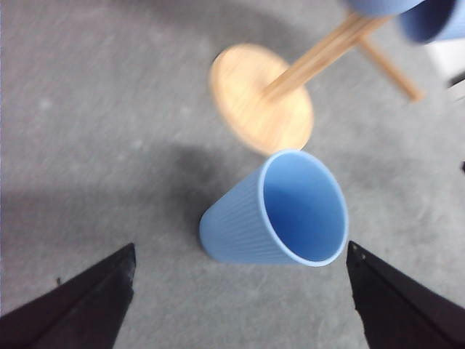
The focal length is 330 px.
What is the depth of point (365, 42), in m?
0.308
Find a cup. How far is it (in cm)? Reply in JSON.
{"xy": [283, 216], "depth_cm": 29.8}
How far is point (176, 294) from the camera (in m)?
0.267
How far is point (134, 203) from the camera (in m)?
0.274
